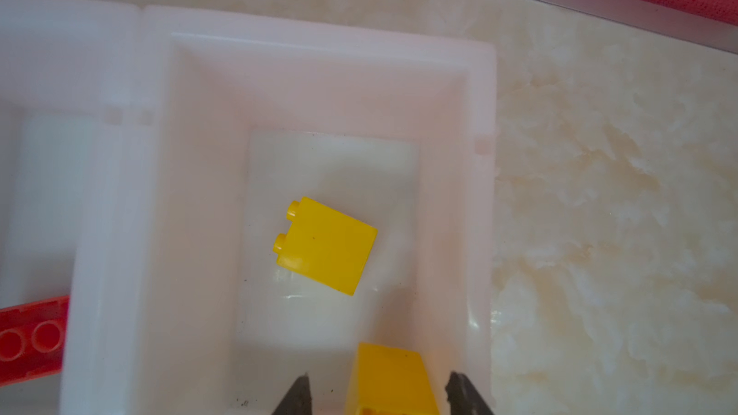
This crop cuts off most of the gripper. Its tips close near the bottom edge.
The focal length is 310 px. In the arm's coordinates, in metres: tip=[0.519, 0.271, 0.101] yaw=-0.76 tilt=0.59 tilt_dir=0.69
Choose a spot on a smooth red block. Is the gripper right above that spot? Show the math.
Smooth red block: at (13, 339)
Going straight down, the gripper lands at: (366, 337)
Gap right in the picture: about -0.158 m
Gap up in the picture: about 0.005 m
Picture right, in the arm's axes = (cos(yaw), sin(yaw)) = (cos(-0.76), sin(-0.76)) = (0.725, -0.689)
Picture up, in the arm's axes = (-sin(yaw), cos(yaw)) = (0.689, 0.725)
Move = gap right * picture right + gap up * picture up = -0.158 * (0.725, -0.689) + 0.005 * (0.689, 0.725) = (-0.111, 0.112) m
Goal = tip + move = (0.519, 0.271) + (-0.111, 0.112) = (0.408, 0.383) m
Distance to move = sqrt((-0.111)^2 + 0.112^2) = 0.158 m
Lined up (within 0.02 m)? 0.158 >= 0.02, so no
